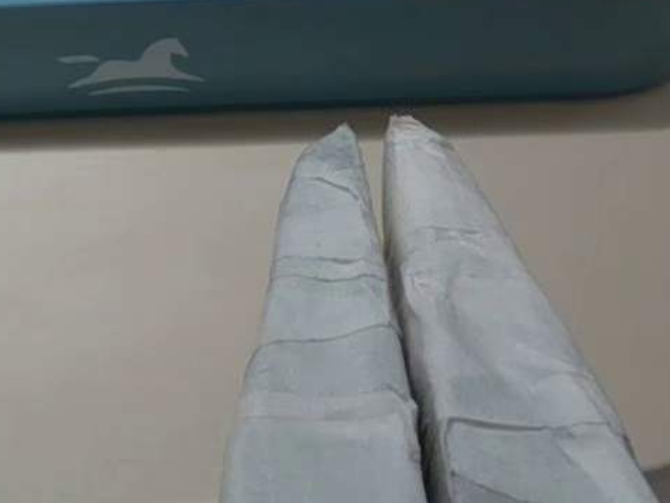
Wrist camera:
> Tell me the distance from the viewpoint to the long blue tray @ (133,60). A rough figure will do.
I'd say 11 in.
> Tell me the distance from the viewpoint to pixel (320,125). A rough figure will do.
I'd say 12 in.
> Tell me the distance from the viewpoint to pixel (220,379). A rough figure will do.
I'd say 9 in.
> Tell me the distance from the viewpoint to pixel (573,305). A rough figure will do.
I'd say 10 in.
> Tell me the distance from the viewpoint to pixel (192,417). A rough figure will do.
I'd say 9 in.
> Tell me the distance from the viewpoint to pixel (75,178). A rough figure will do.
I'd say 11 in.
